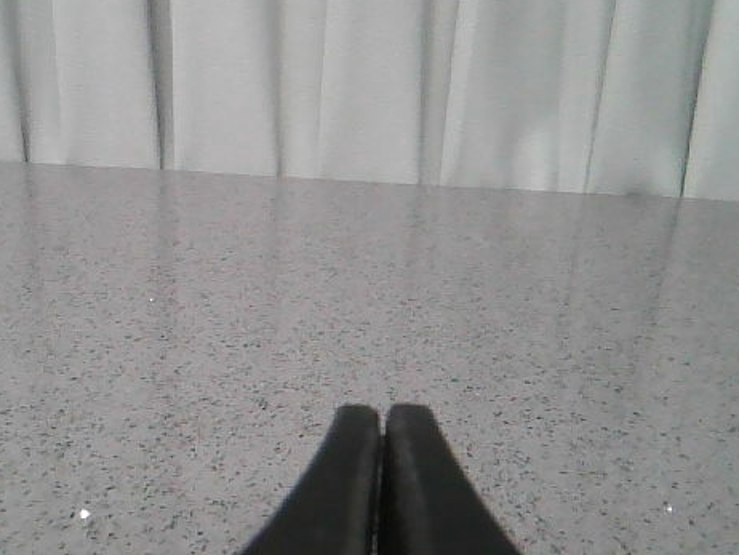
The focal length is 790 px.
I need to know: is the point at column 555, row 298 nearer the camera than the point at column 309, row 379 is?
no
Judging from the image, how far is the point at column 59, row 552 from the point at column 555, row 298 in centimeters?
33.9 centimetres
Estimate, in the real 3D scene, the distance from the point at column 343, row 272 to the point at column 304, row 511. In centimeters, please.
45.2 centimetres
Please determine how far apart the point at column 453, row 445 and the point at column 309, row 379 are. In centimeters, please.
8.4 centimetres
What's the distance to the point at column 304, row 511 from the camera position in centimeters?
8.6 centimetres
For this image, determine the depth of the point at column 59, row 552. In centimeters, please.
27.5 centimetres
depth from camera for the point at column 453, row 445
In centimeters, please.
35.1 centimetres
